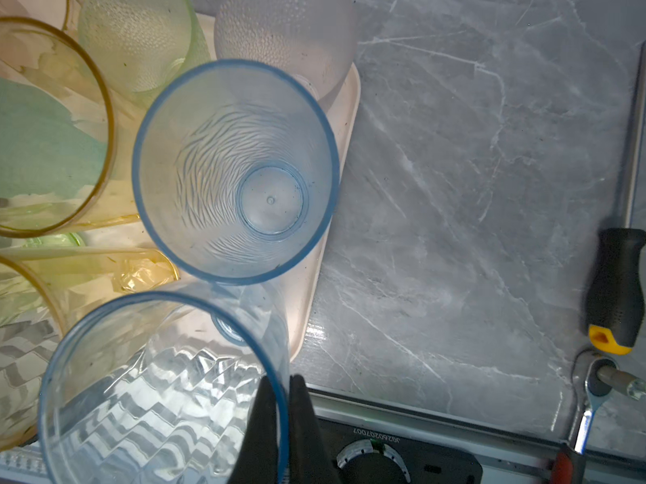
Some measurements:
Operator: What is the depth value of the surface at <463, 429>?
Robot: About 10.9 in.
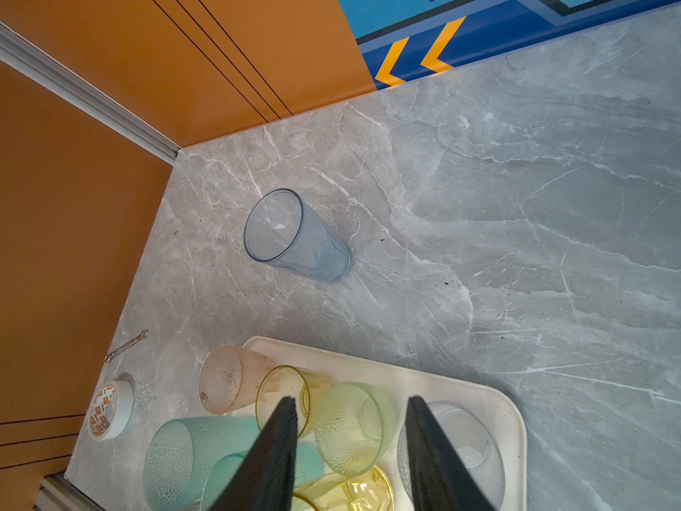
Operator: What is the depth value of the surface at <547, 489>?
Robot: About 9.9 in.
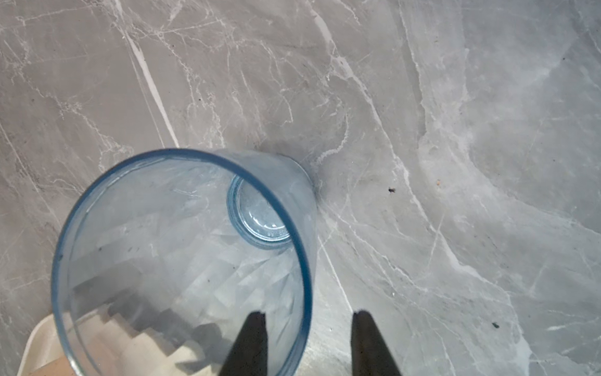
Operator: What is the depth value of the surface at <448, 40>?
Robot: About 8.6 in.
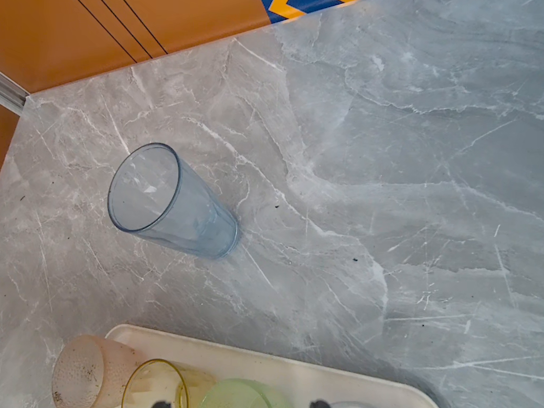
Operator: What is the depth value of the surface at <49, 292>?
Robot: About 20.0 in.
